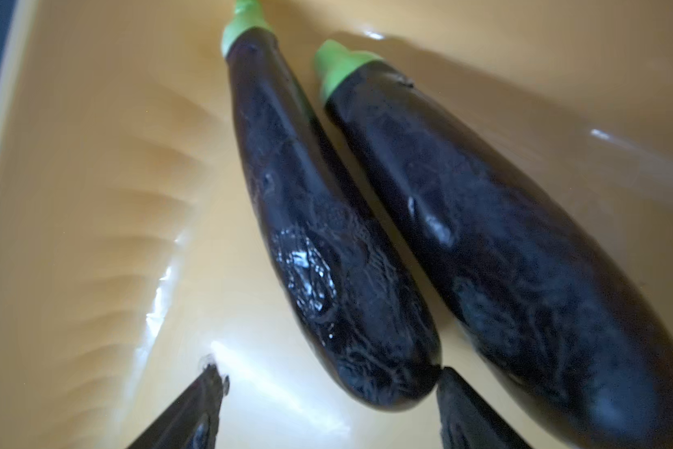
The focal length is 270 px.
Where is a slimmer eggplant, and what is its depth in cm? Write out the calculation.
Pixel: (322, 233)
Endpoints: (228, 68), (413, 405)
Apparent span = sqrt((413 - 228)**2 + (405 - 68)**2) = 384 px
Real span ~ 11.7 cm
Depth = focal length * real span / apparent span = 270 * 11.7 / 384 = 8.2 cm
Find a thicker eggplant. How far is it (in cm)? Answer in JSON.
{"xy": [520, 253], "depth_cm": 6.8}
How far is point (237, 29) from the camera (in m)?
0.097
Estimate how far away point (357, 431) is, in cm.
12.6
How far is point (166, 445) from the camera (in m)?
0.065
